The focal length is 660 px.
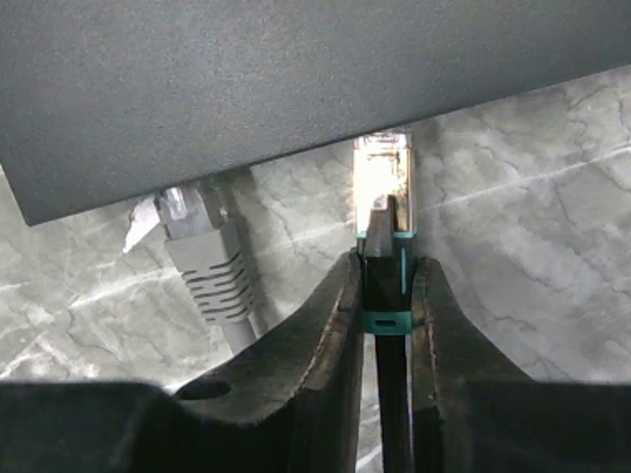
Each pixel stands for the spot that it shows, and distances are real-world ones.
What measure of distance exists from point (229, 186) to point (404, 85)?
5.6 centimetres

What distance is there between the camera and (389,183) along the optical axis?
134mm

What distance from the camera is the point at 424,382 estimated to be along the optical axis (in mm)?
79

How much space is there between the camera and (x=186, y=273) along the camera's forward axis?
154mm

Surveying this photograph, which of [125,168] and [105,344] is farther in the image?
[105,344]

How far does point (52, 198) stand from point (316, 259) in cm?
5.7

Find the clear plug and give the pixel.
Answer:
(381, 170)

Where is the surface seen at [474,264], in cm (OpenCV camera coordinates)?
(3.7, 0.7, 14.9)

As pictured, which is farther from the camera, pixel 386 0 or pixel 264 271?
pixel 264 271

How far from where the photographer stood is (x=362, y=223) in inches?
5.41

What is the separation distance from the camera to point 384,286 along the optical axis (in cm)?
13.6

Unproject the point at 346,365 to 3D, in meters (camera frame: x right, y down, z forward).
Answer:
(0.005, 0.020, 0.104)

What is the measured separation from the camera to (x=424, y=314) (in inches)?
4.13

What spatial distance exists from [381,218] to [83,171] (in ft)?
0.19

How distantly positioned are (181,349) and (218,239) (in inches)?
1.48

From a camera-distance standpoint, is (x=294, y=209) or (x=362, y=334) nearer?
(x=362, y=334)

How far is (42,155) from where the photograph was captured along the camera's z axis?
0.443 ft

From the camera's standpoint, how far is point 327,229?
154 millimetres

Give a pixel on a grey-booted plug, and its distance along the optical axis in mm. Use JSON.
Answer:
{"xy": [203, 249], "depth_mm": 150}
